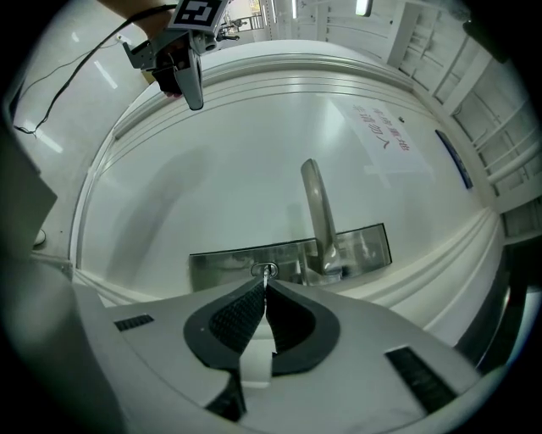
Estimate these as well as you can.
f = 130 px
**Question:** Please estimate how far the door handle at pixel (318, 208) lies from the shiny metal lock plate at pixel (228, 266).
Options: 14.7 cm | 26.4 cm
**Answer:** 14.7 cm

**Question:** Check whether the door handle at pixel (318, 208) lies at a greater depth than the shiny metal lock plate at pixel (228, 266).
Options: Yes | No
**Answer:** No

**Question:** distance point (214, 123) and point (156, 175)
Options: 30.4 cm | 20.7 cm | 44.5 cm | 14.2 cm
**Answer:** 20.7 cm

**Question:** depth from camera for point (206, 200)
Options: 43.0 cm | 84.8 cm | 21.8 cm | 167.2 cm
**Answer:** 21.8 cm

**Question:** the depth at point (319, 292)?
Options: 11.6 cm | 4.4 cm | 19.0 cm | 7.1 cm
**Answer:** 7.1 cm

**Question:** what's the real distance point (227, 164) to point (319, 292)
Options: 12.3 cm | 25.2 cm
**Answer:** 25.2 cm

**Question:** Farther one, point (214, 123) or point (173, 287)?
Options: point (173, 287) | point (214, 123)
**Answer:** point (214, 123)

**Question:** Depth estimate for point (311, 119), please.
Options: 26.0 cm | 55.1 cm
**Answer:** 26.0 cm

